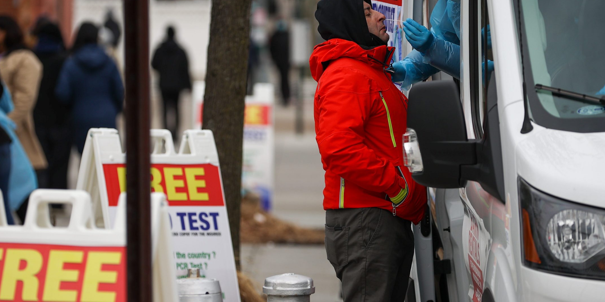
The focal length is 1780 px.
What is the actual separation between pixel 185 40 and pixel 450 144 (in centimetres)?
6917

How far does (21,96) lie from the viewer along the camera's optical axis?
1663cm

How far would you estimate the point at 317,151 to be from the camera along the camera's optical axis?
3172cm

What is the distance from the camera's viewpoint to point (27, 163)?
14.7 m

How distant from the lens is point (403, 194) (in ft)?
24.4

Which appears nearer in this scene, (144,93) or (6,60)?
(144,93)

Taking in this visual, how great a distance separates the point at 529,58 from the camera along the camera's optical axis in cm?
600

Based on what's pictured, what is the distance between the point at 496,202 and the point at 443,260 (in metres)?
2.37

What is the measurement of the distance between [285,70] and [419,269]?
135 feet

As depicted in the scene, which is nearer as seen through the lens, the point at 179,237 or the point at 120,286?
the point at 120,286

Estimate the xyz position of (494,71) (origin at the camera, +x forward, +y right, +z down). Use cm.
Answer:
(611, 66, -27)

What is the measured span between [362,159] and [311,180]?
1884 cm

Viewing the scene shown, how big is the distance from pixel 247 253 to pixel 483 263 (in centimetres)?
1027

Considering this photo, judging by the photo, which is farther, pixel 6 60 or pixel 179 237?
pixel 6 60

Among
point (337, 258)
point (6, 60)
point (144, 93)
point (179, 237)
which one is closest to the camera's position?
point (144, 93)

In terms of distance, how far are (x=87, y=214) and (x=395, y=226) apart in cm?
196

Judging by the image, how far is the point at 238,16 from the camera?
11.1 metres

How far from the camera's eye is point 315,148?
110 ft

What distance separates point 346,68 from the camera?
7.45 meters

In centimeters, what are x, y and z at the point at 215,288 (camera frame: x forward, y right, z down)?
(758, -37, 58)

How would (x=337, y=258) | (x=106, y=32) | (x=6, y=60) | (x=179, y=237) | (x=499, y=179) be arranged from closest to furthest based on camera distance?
(x=499, y=179)
(x=337, y=258)
(x=179, y=237)
(x=6, y=60)
(x=106, y=32)

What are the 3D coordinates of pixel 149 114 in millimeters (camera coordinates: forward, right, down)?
(4528, -388, -92)

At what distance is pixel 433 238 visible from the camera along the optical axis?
866 centimetres
